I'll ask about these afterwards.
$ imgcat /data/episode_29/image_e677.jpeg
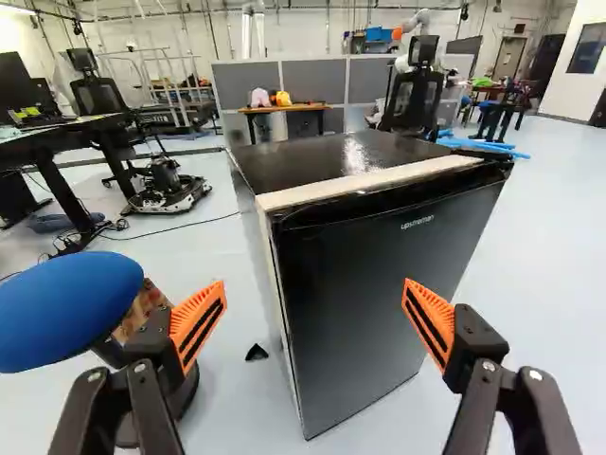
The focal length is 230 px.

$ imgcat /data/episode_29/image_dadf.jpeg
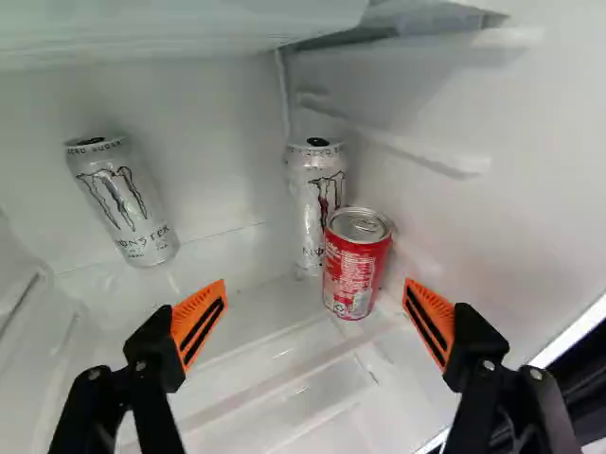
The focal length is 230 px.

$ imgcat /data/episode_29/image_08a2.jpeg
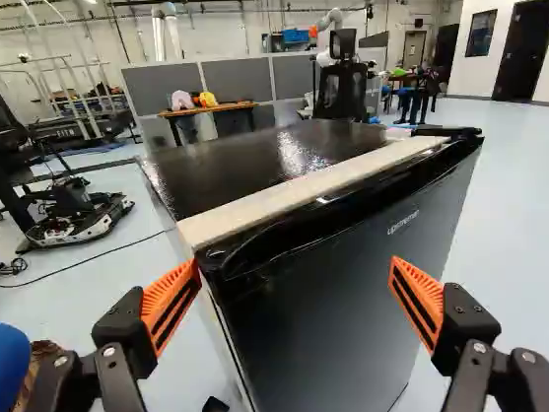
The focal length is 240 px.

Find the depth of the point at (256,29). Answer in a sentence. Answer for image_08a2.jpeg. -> I'd estimate 600.6cm.
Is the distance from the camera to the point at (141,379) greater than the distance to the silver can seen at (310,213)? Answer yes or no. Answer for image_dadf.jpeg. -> No.
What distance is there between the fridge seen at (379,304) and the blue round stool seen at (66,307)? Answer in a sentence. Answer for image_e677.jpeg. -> It comes to 60.0cm.
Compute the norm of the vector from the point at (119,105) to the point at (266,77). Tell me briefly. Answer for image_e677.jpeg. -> Somewhere around 153.7cm.
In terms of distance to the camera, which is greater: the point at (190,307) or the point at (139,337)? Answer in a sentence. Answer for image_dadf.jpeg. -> My answer is the point at (190,307).
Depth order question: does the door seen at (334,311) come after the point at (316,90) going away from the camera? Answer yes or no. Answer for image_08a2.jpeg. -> No.
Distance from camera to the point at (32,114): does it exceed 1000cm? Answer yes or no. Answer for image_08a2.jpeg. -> No.
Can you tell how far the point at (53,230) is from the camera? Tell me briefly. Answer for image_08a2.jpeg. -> 173.1cm from the camera.
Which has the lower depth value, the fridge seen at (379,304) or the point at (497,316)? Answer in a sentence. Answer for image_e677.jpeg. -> The closer one is the fridge seen at (379,304).
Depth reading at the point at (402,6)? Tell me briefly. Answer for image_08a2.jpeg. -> Approximately 614.1cm.
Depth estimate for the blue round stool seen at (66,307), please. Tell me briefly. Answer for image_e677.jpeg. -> About 41.9cm from the camera.
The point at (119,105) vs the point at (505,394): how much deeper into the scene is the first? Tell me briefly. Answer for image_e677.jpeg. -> 182.4cm, approximately.
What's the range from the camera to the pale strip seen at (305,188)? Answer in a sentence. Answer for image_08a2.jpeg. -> I'd estimate 24.9cm.
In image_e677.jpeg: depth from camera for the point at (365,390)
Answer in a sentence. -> I'd say 68.5cm.
